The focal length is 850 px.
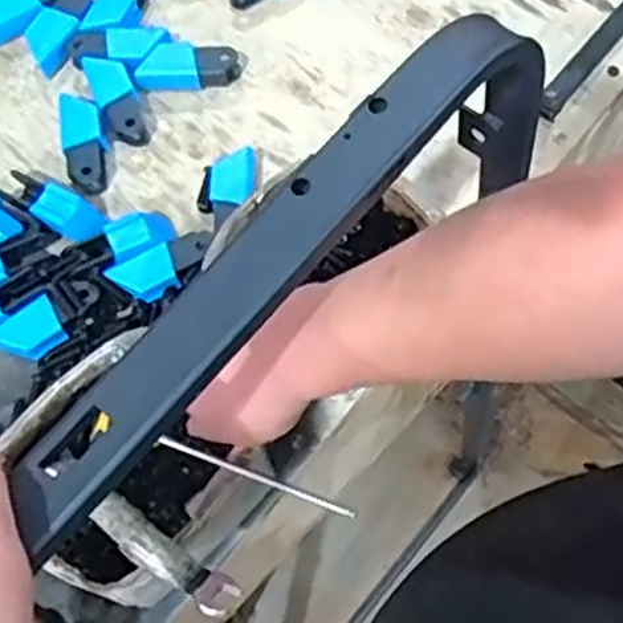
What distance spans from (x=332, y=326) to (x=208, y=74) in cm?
37.2

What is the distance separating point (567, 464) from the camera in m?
1.330

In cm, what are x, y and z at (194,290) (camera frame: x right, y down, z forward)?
(-4.9, -0.9, 35.5)

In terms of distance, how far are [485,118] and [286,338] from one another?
0.168m

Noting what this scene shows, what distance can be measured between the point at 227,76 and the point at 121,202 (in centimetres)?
14.2

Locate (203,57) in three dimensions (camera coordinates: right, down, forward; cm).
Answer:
(-9.3, -21.9, 72.7)

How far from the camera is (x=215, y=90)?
2.420ft

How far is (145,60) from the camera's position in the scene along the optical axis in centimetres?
71.4

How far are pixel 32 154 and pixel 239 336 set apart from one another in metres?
0.446

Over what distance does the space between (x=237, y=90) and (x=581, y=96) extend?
29.8 cm

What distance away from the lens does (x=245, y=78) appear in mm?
741

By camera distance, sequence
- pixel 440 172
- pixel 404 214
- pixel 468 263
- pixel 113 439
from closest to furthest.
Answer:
1. pixel 113 439
2. pixel 468 263
3. pixel 404 214
4. pixel 440 172

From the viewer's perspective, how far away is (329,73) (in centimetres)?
73.6

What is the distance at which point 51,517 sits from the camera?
318mm

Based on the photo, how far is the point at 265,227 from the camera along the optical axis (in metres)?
0.354

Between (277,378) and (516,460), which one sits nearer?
(277,378)

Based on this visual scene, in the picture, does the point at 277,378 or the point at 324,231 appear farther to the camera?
the point at 277,378

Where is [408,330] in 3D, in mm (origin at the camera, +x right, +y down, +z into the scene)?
(48, 9, 414)

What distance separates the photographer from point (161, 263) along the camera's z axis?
2.176 ft

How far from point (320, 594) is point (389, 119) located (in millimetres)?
1087

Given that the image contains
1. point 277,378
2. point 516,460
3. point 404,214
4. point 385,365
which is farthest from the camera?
point 516,460

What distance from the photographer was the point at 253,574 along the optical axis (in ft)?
4.267

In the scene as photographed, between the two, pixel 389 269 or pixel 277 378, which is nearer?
pixel 389 269
